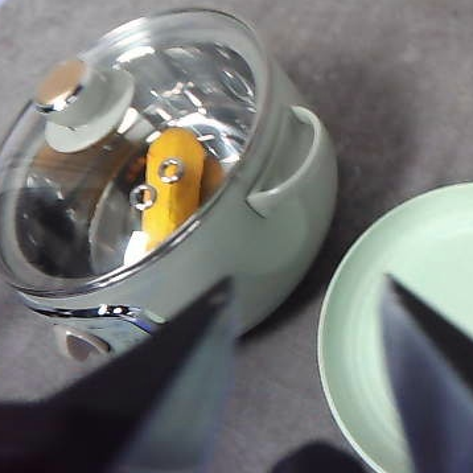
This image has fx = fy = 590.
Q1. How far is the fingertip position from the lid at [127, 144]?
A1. Estimated at 0.386 m.

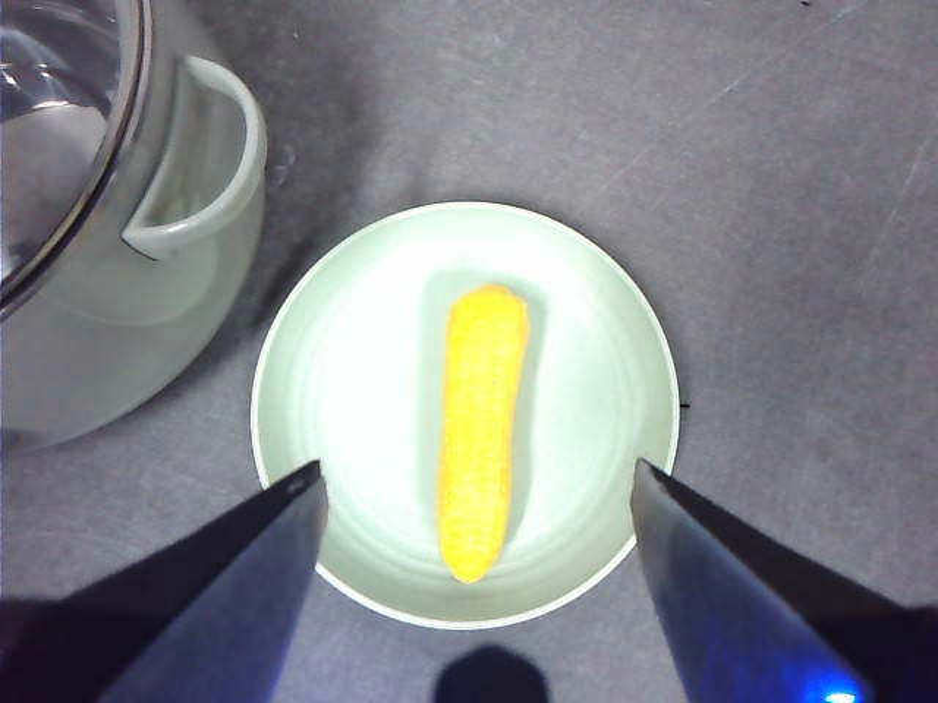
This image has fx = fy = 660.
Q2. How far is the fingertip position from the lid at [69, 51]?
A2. Estimated at 0.334 m.

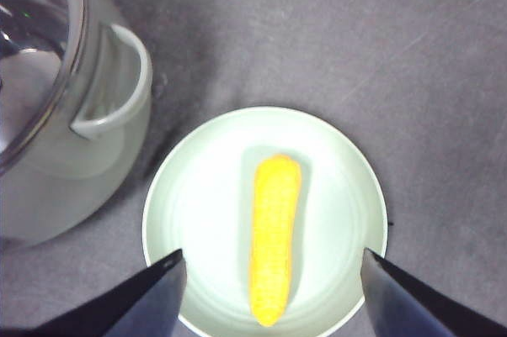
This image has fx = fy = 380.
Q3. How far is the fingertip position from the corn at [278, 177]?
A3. Estimated at 0.174 m.

